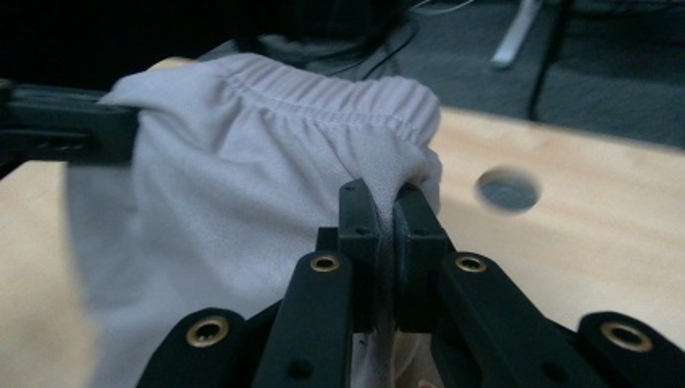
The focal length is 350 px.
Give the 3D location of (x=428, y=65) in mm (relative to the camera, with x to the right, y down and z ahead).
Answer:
(370, -545, 1473)

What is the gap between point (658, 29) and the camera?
51.80 inches

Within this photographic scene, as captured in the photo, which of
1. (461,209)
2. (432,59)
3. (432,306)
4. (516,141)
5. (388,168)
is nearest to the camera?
(432,306)

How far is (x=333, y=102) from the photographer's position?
0.13 m

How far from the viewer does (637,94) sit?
1140mm

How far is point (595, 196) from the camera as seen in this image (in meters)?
0.27

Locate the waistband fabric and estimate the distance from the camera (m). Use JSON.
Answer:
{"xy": [382, 160], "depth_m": 0.109}

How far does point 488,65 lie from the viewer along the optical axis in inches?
54.87

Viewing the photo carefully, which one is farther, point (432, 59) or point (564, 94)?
point (432, 59)

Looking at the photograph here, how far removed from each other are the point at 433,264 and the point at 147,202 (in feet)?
0.36

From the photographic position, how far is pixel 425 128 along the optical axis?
124 mm

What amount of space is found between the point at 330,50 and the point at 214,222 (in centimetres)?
163.7

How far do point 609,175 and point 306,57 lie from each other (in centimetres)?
150.7

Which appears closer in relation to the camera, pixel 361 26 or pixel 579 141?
pixel 579 141

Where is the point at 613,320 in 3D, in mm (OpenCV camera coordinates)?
(47, 22, 60)

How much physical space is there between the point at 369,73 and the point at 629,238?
1387 millimetres

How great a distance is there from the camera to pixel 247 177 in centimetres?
11.7

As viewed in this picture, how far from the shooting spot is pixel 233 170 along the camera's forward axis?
0.391ft
